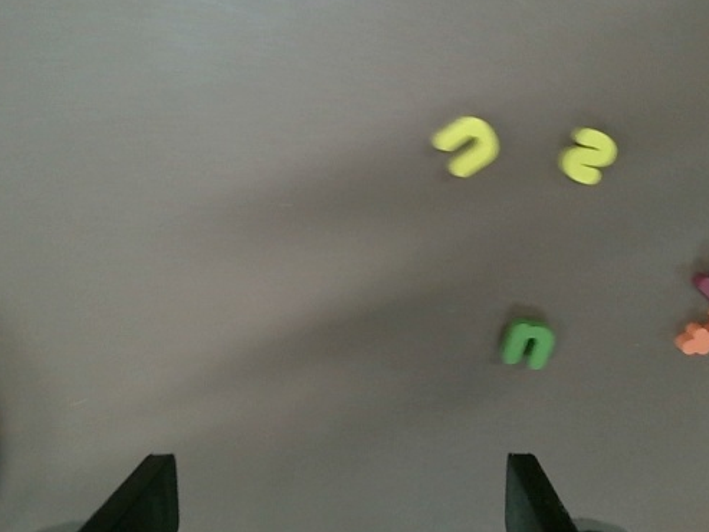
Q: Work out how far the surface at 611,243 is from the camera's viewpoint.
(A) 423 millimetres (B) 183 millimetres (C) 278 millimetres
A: (C) 278 millimetres
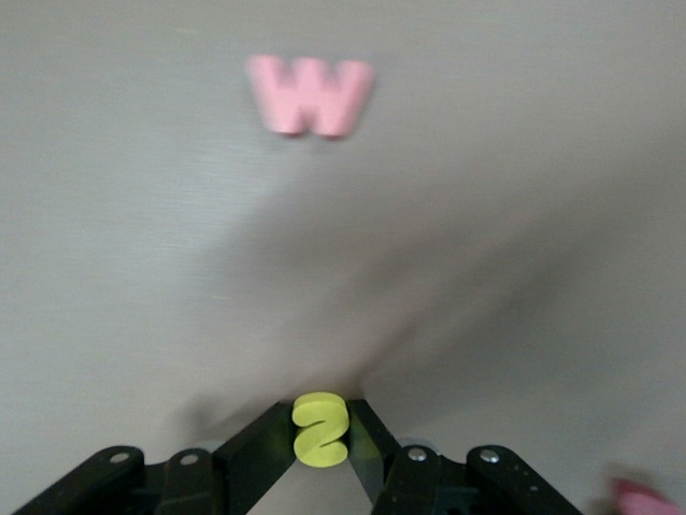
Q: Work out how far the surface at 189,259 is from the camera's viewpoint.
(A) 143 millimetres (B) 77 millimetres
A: (A) 143 millimetres
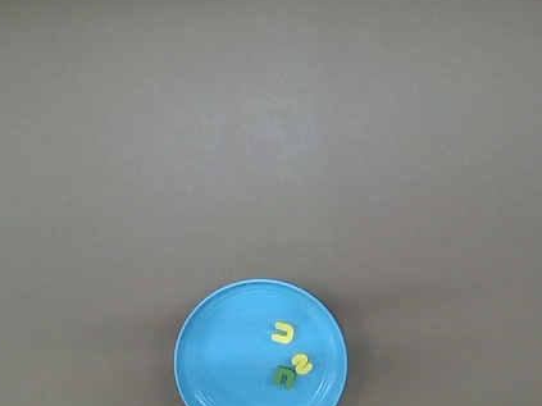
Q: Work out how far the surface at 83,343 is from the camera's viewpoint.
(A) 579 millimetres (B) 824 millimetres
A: (A) 579 millimetres
